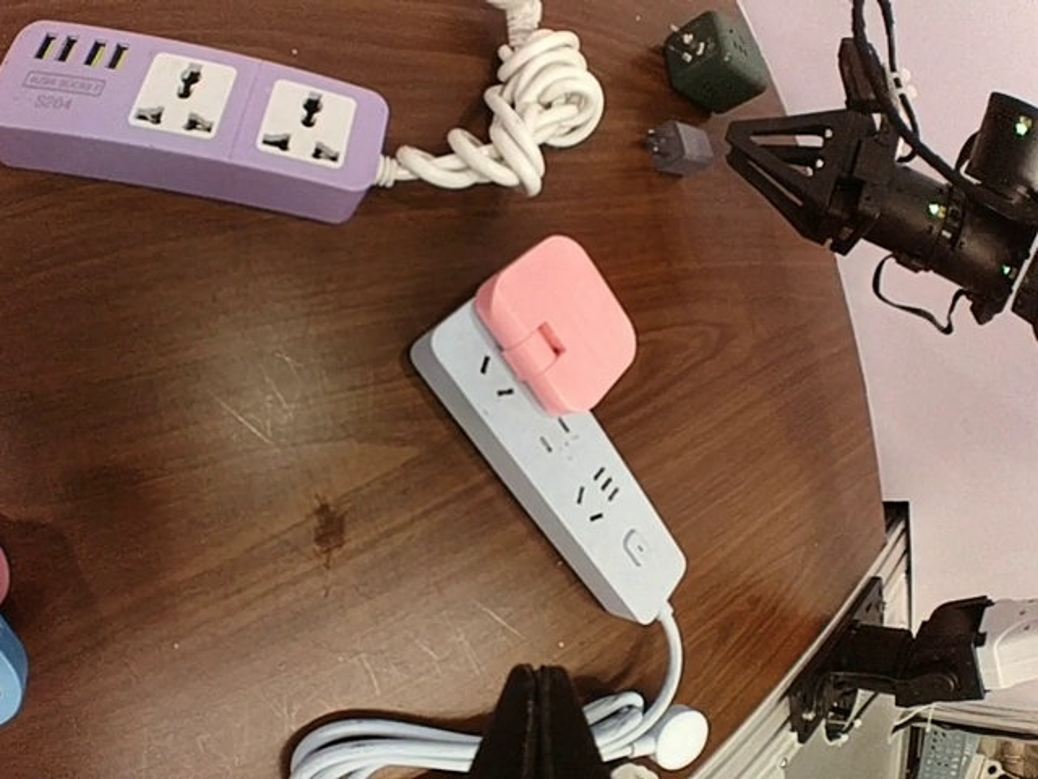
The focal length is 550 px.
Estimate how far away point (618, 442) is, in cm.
28.5
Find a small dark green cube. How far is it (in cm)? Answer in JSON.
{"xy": [716, 60], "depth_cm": 32.0}
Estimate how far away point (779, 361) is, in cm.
39.2
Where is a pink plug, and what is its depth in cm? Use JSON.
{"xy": [549, 309], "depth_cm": 21.1}
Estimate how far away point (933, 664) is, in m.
0.317
